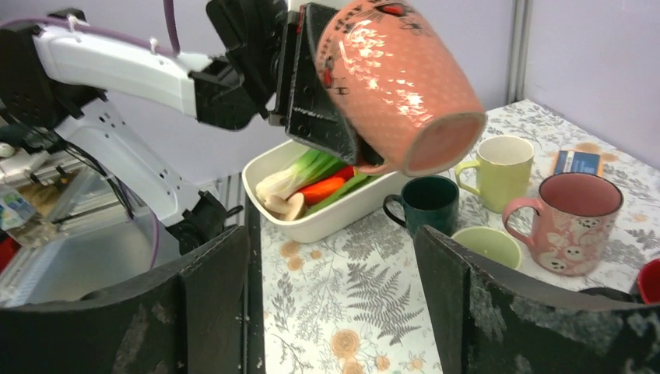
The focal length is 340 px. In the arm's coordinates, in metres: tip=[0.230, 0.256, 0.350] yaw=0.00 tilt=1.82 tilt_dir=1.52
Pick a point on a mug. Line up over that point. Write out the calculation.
Mug: pixel (578, 202)
Where the gripper would land: below the image
Offset right in the image ≈ 0.284 m
Offset up in the image ≈ 0.245 m
Image right, in the arm's axes = (cos(yaw), sin(yaw)) = (cos(0.00), sin(0.00)) = (1.000, 0.000)
Image up, in the arm's axes = (-sin(yaw), cos(yaw)) = (0.000, 1.000)
Move = offset right · image right + offset up · image up = 0.284 · (1.000, 0.000) + 0.245 · (0.000, 1.000) = (0.284, 0.245) m
Goal = tip + move = (0.230, 0.256) + (0.284, 0.245) = (0.514, 0.501) m
Distance to move = √(0.284² + 0.245²) = 0.375 m
Lined up already (within 0.02 m)? 0.375 ≥ 0.02, so no
